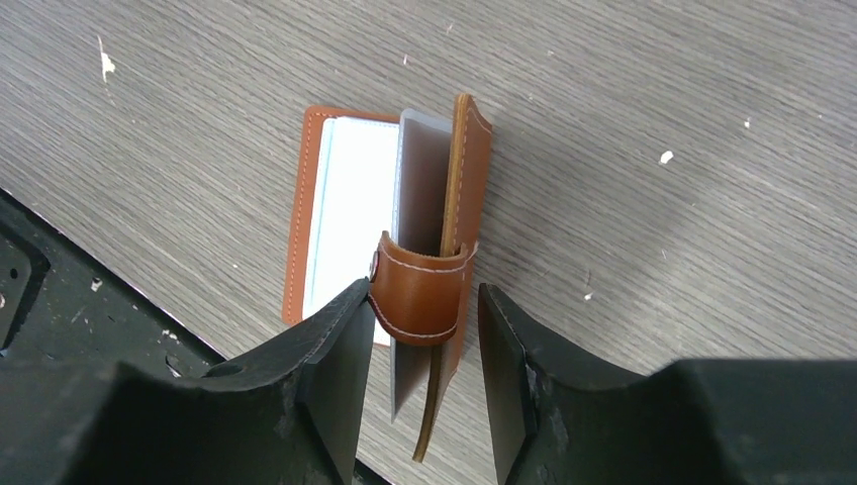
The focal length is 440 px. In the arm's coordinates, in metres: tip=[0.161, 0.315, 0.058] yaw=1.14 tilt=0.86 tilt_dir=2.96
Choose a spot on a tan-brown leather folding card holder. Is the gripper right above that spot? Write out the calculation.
Tan-brown leather folding card holder: at (402, 232)
Spot straight below the gripper: (422, 293)
Error right in the picture ≈ -0.001 m
Error up in the picture ≈ 0.022 m
Picture right, in the arm's axes = (cos(yaw), sin(yaw)) = (cos(1.14), sin(1.14)) = (0.418, 0.909)
Picture up, in the arm's axes = (-sin(yaw), cos(yaw)) = (-0.909, 0.418)
Move = error right · picture right + error up · picture up = -0.001 · (0.418, 0.909) + 0.022 · (-0.909, 0.418) = (-0.020, 0.008) m
New position = tip + move = (0.161, 0.315) + (-0.020, 0.008) = (0.141, 0.323) m
Distance to move = √((-0.020)² + 0.008²) = 0.022 m
Lined up (within 0.02 m)? 0.022 ≥ 0.02, so no
